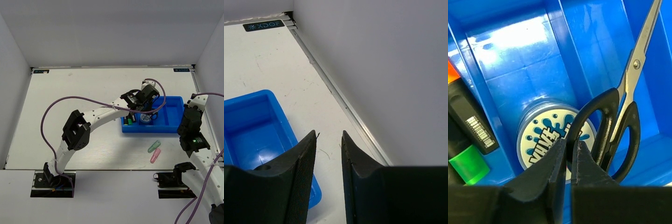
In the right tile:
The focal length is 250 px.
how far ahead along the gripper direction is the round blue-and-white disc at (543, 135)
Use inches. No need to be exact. 1 inch.
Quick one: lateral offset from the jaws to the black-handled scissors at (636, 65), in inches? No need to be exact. 2 inches right.
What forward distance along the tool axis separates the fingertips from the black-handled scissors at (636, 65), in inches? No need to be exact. 2 inches.
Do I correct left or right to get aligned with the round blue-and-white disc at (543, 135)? Left.
